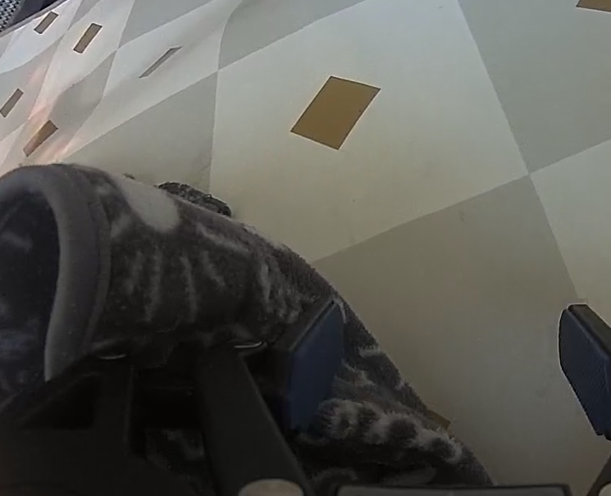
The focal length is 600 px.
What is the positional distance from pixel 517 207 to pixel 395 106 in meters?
0.098

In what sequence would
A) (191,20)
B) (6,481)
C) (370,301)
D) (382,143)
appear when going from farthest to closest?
(191,20), (382,143), (370,301), (6,481)

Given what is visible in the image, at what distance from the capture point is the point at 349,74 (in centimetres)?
34.3

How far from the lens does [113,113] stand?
1.620ft

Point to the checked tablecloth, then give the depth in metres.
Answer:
(608,96), 0.240 metres

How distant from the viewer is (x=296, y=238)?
0.298 m

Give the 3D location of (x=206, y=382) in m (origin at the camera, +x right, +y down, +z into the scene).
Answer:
(-0.015, 0.020, 0.089)

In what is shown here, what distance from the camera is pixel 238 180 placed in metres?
0.346

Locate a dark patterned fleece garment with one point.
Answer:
(133, 268)

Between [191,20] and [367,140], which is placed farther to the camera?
[191,20]

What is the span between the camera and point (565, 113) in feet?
0.816

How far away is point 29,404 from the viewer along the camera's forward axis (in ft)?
0.264

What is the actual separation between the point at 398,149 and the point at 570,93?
0.286 feet

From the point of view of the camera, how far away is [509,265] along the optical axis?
228 mm

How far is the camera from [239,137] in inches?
14.48

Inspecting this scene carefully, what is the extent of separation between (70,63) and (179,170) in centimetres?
41.4

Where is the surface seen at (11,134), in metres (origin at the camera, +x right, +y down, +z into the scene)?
(-0.370, -0.124, 0.687)

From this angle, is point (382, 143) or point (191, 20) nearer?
point (382, 143)

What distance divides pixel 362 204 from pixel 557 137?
95 millimetres
